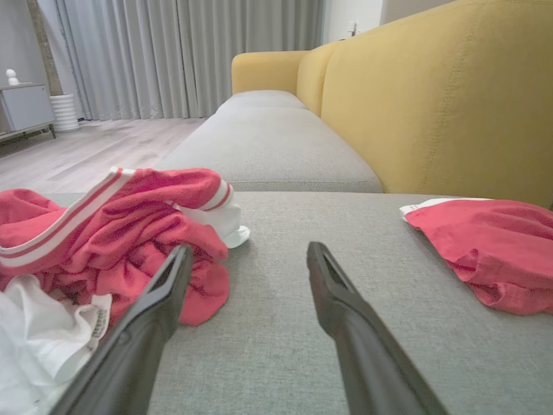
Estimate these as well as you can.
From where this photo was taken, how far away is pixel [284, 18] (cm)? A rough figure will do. The depth is 335 cm.
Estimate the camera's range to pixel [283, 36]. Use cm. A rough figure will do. Approximately 342 cm.
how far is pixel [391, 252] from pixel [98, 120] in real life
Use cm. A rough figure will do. The distance is about 422 cm.
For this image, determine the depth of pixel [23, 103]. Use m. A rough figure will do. It's roughly 2.23 m from the lens.
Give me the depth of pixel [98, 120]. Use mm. Pixel [98, 120] sits about 3554 mm away.
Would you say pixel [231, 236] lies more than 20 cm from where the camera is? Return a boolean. true
